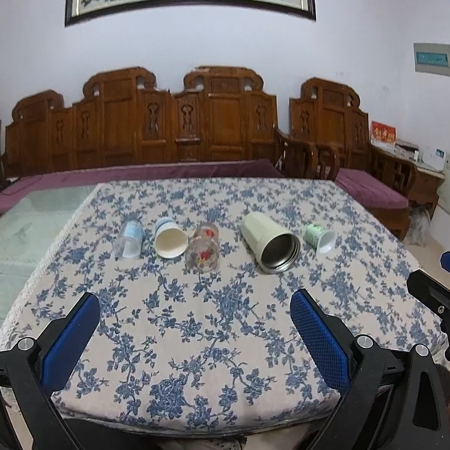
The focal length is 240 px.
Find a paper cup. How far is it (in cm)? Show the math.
Position in the image: (169, 240)
Opposite edges: (155, 250), (179, 228)
Size in pixels = √((179 − 155)² + (250 − 228)²) = 33 px
Real size ≈ 6.8 cm
Depth = focal length × real size ÷ size in pixels = 240 × 6.8 ÷ 33 = 49.5 cm
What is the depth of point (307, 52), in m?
1.212
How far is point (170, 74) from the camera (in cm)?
133.1
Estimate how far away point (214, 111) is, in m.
1.404
